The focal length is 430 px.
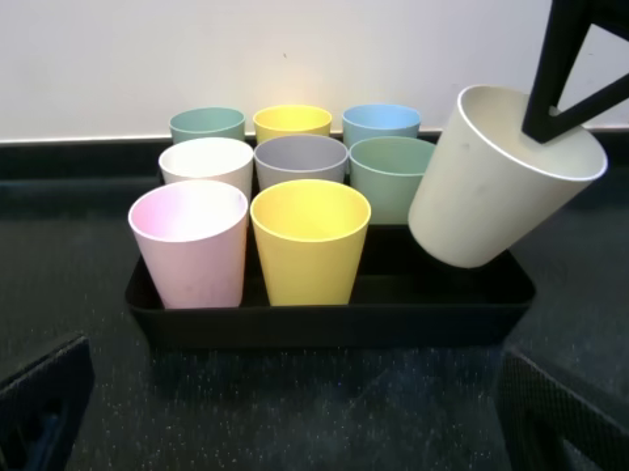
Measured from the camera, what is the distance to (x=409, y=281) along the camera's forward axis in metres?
0.367

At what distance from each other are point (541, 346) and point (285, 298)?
0.188 m

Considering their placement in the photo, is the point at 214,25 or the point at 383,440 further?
the point at 214,25

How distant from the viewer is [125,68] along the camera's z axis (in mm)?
509

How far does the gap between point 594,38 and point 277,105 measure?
39.3 cm

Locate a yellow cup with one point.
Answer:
(309, 238)

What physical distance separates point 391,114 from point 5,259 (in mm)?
425

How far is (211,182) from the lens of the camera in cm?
31.0

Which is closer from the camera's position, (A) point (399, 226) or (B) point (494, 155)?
(B) point (494, 155)

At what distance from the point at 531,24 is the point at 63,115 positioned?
59.8cm

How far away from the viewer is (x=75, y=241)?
41.4 centimetres

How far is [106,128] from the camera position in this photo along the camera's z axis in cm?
54.5

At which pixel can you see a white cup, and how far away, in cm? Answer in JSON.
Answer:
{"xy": [499, 177], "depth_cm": 21.2}

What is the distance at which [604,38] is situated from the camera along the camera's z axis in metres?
0.548

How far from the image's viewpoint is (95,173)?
1.763 ft

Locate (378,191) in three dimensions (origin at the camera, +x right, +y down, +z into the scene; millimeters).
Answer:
(52, -37, 363)

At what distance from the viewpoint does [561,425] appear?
0.233 feet

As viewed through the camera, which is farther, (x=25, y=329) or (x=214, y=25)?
(x=214, y=25)

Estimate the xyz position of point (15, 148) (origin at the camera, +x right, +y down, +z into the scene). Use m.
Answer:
(-0.390, -0.114, 0.515)
